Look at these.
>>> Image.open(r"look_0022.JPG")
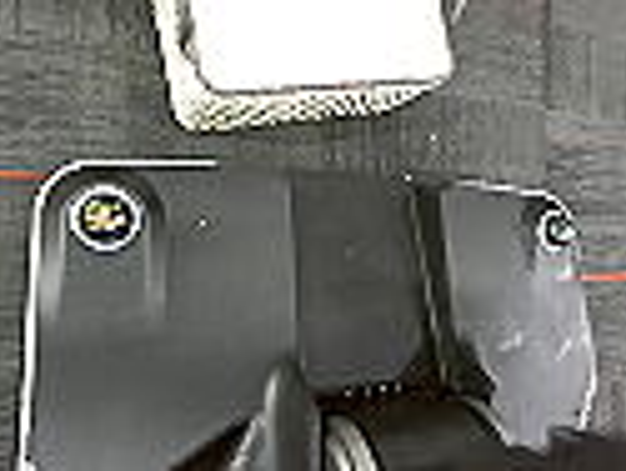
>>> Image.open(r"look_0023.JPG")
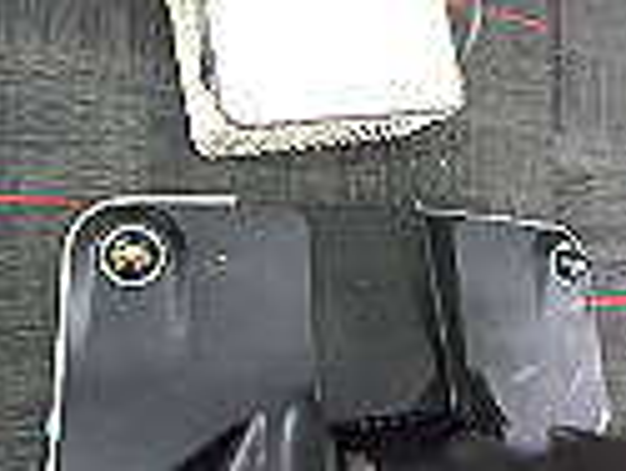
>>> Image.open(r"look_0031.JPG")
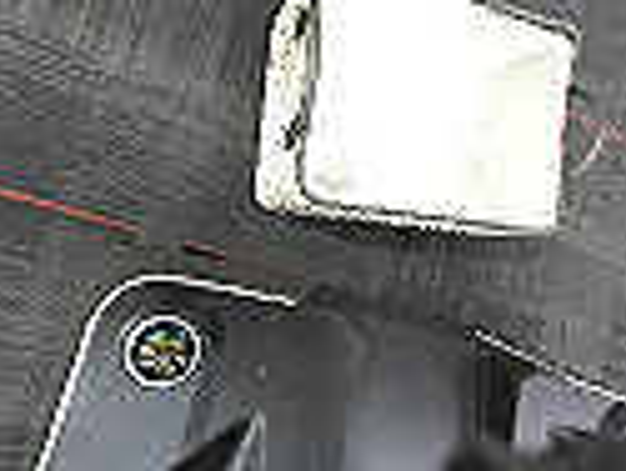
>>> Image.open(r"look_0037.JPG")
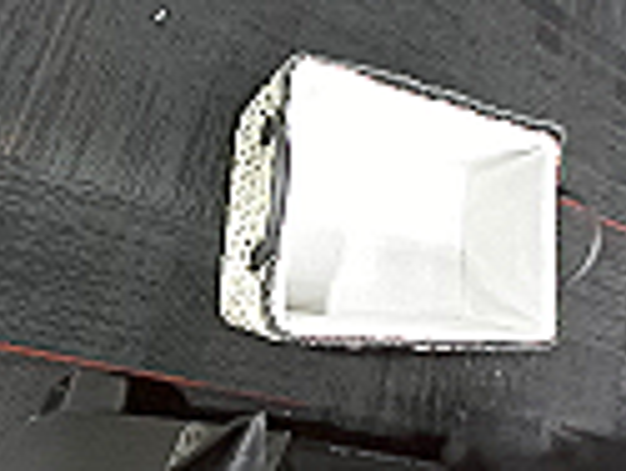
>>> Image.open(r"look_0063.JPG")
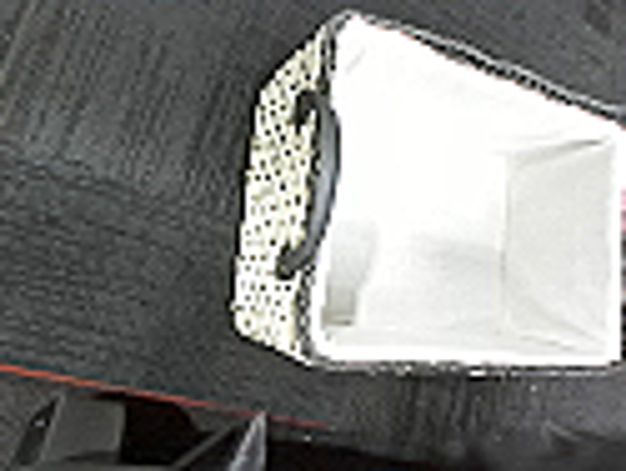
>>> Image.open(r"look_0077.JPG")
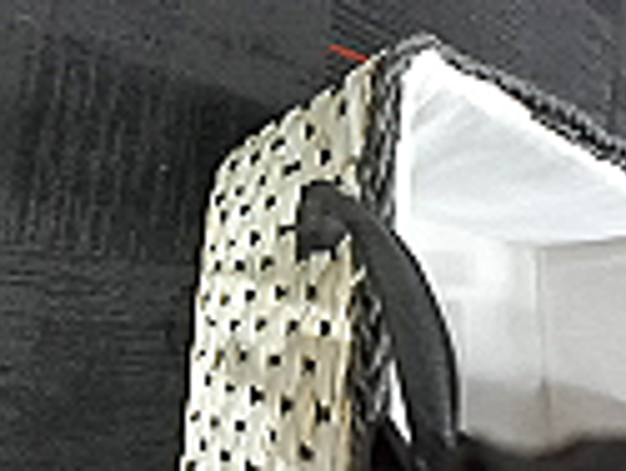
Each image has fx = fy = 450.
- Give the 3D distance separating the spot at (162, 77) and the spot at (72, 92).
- about 2.9 inches
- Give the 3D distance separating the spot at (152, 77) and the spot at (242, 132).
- about 3.6 inches
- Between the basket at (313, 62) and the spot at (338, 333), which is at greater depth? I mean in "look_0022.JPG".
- the basket at (313, 62)
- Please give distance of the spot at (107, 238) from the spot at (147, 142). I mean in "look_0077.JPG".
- about 3.4 inches
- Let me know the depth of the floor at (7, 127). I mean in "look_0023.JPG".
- about 24.2 inches
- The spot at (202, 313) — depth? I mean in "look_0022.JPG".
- about 16.4 inches
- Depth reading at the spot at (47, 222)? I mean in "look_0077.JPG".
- about 13.7 inches
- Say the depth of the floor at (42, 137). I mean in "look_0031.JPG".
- about 21.8 inches
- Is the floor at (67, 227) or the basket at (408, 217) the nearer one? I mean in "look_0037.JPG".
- the floor
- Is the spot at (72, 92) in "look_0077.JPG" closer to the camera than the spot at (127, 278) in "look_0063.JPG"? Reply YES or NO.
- YES
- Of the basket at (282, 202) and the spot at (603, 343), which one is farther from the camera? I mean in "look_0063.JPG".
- the spot at (603, 343)
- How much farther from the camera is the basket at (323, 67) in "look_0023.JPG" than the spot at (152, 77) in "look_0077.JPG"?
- 8.8 inches
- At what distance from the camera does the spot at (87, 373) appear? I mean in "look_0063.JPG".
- about 16.6 inches
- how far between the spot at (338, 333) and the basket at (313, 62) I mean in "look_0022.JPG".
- about 13.8 inches
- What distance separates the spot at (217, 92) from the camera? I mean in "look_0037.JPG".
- about 23.3 inches
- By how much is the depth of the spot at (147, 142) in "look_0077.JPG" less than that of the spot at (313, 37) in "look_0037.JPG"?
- 10.8 inches
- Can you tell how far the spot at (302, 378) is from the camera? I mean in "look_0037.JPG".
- about 23.6 inches
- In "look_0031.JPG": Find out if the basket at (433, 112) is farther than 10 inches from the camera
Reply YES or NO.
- YES
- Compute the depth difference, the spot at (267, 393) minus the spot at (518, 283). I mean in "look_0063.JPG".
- about -3.8 inches
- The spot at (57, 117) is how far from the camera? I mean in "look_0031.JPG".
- about 22.0 inches
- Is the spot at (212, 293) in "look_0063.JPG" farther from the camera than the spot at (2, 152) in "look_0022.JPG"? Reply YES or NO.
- NO
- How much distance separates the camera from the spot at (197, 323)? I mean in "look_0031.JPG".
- about 13.9 inches
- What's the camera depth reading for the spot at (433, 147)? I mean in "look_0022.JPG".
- about 34.7 inches
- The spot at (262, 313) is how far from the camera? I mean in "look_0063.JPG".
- about 16.3 inches
